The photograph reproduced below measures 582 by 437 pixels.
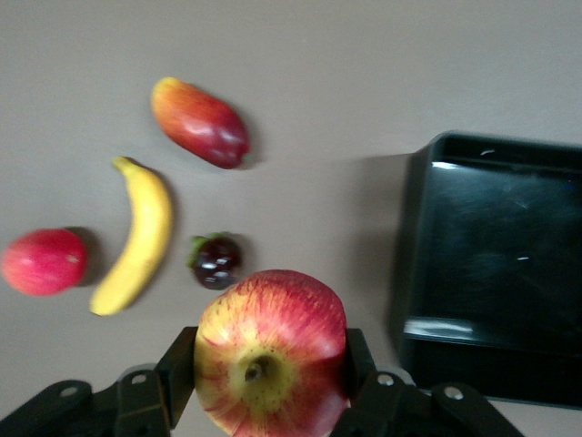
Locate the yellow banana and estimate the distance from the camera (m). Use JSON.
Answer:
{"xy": [136, 239], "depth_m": 0.394}

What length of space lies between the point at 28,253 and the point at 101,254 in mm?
78

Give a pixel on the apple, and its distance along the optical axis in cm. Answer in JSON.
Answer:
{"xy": [272, 339], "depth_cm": 13.4}

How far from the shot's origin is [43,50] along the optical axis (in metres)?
0.406

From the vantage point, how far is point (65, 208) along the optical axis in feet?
1.409

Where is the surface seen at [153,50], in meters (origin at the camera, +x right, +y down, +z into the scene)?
(-0.162, -0.198, 0.403)

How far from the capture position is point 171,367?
124mm

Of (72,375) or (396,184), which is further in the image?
(72,375)

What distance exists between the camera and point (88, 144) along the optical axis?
41.8 centimetres

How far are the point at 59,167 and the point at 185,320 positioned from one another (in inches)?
9.50

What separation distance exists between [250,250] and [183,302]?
10.9 centimetres

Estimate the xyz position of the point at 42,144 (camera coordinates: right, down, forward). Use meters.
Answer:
(-0.303, -0.094, 0.420)

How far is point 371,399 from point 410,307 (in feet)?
0.807

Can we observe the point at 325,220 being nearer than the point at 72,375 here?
Yes

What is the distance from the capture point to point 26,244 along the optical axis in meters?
0.373

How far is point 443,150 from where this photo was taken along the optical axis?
367 millimetres

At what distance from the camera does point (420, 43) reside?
1.286ft

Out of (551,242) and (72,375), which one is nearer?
(551,242)

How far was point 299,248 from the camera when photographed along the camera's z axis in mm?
425

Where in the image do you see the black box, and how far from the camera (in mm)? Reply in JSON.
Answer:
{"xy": [495, 273], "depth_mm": 420}
